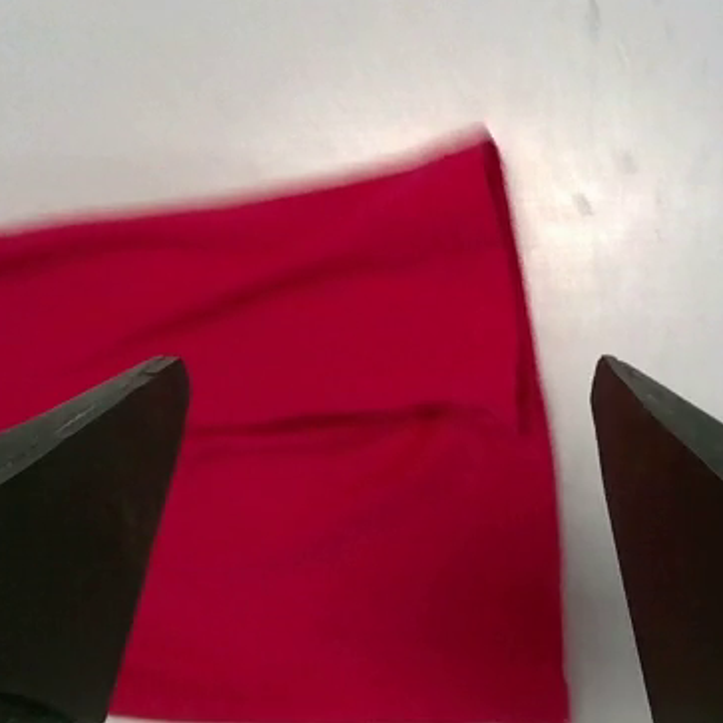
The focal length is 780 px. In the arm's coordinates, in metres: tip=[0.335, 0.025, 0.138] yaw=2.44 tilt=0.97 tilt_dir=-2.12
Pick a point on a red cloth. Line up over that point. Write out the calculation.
Red cloth: pixel (355, 570)
Going straight down, the gripper lands at: (479, 364)
Gap right in the image ≈ -0.045 m
Gap up in the image ≈ -0.074 m
Image right, in the arm's axes = (cos(yaw), sin(yaw)) = (cos(2.44), sin(2.44)) = (-0.764, 0.645)
Image up, in the arm's axes = (-sin(yaw), cos(yaw)) = (-0.645, -0.764)
Move = gap right × image right + gap up × image up = -0.045 × (-0.764, 0.645) + (-0.074) × (-0.645, -0.764) = (0.082, 0.028) m
Goal = tip + move = (0.335, 0.025) + (0.082, 0.028) = (0.417, 0.053) m
Distance to move = √(0.082² + 0.028²) = 0.087 m
Lined up before the move (within 0.02 m)? 0.087 ≥ 0.02, so no
